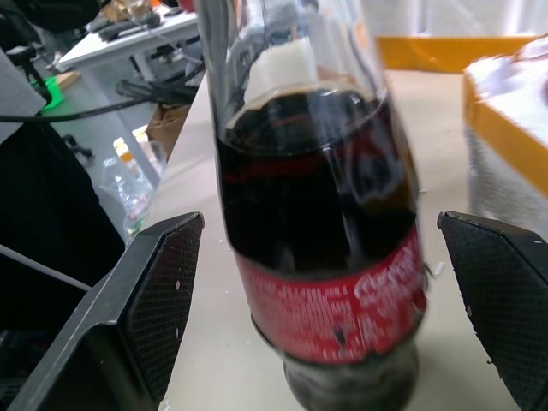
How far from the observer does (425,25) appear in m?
0.32

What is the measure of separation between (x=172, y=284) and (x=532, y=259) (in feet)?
0.24

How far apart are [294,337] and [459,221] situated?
0.175 feet

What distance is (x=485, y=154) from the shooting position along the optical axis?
137 mm

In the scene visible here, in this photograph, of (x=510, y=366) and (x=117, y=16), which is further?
(x=117, y=16)

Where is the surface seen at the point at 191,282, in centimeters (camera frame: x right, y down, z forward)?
(-2.1, 2.0, 8.8)

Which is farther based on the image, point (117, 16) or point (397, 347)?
point (117, 16)

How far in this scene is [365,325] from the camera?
80 mm

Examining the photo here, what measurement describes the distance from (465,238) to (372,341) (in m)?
0.04

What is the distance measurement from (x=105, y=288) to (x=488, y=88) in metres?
0.15

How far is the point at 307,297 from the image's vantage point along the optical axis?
76mm

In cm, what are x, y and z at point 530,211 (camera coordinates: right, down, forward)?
(9.5, 0.3, 12.2)

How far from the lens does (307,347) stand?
0.08 meters

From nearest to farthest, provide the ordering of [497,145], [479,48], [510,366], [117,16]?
[510,366]
[497,145]
[479,48]
[117,16]

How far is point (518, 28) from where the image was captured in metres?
0.28

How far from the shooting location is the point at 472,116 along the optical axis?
0.14 metres

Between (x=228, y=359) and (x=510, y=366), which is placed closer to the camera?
(x=510, y=366)

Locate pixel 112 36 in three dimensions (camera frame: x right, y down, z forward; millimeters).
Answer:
(-457, -489, 968)

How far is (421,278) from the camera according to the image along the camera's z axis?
8.7 cm

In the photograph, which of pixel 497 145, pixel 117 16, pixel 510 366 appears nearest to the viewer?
pixel 510 366

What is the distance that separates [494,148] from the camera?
129 millimetres

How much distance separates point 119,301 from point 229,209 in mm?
33

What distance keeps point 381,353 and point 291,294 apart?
30 mm
